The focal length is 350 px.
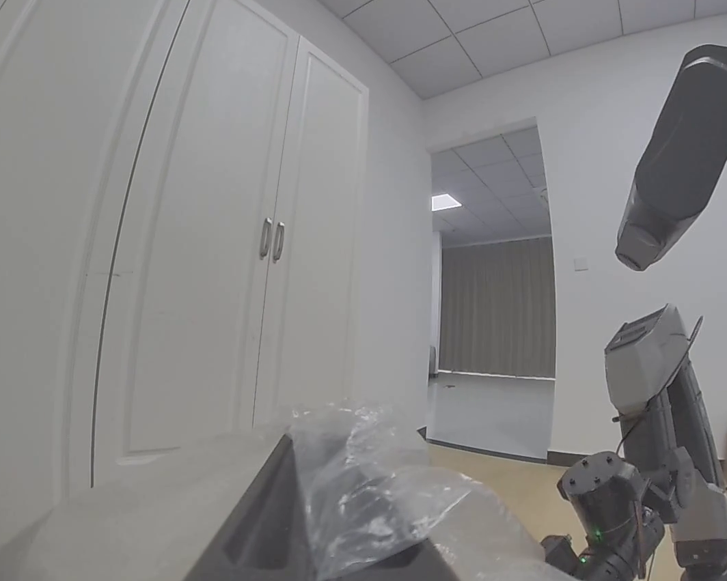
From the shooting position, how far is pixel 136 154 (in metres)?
0.620

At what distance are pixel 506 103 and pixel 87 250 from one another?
116.46 inches

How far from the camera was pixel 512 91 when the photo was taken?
8.160 feet

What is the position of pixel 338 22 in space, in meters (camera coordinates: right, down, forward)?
(-0.131, -1.879, 2.078)

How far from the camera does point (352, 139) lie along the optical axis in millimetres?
1214

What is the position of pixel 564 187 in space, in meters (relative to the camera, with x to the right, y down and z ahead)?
(1.397, -0.674, 2.232)

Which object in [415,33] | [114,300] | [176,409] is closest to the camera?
[114,300]

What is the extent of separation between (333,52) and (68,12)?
6.164 feet

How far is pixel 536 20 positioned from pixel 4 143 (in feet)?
9.472

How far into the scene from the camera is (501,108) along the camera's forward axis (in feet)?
8.369

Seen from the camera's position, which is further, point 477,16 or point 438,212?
point 438,212

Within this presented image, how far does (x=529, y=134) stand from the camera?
11.105 feet

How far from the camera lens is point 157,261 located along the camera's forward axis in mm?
673

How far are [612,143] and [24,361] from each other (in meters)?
2.954

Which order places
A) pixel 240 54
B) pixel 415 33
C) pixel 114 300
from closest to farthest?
pixel 114 300, pixel 240 54, pixel 415 33

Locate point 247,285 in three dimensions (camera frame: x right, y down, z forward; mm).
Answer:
(-292, -11, 861)

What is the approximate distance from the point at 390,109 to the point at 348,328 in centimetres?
206.5

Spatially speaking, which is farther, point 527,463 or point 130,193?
point 527,463

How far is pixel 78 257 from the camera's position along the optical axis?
53.9cm

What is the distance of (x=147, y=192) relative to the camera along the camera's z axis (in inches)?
25.47

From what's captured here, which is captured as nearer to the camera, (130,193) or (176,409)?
(130,193)

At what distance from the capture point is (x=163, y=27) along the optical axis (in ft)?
2.084

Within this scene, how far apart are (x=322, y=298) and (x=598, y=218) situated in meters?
1.989
